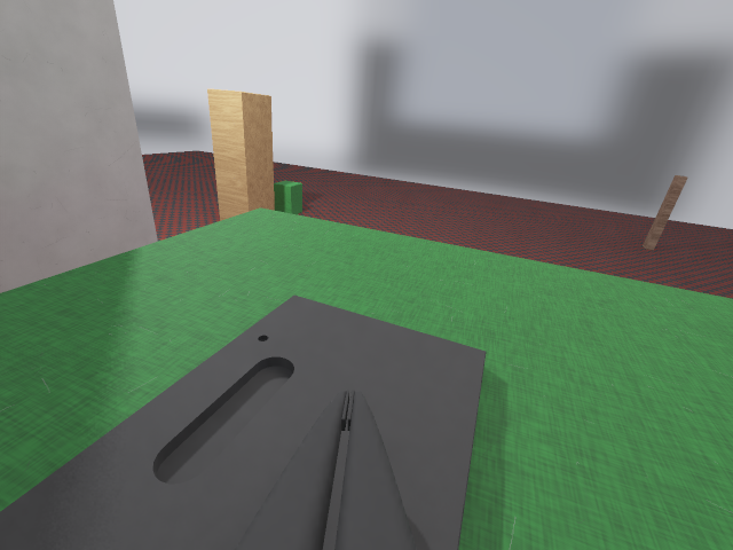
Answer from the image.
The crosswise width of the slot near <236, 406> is 0.9 in.
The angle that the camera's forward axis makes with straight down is 65 degrees.
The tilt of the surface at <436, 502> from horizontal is 0 degrees.
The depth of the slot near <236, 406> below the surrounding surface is 0.3 in.
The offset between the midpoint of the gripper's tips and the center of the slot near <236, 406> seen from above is 2.1 in.
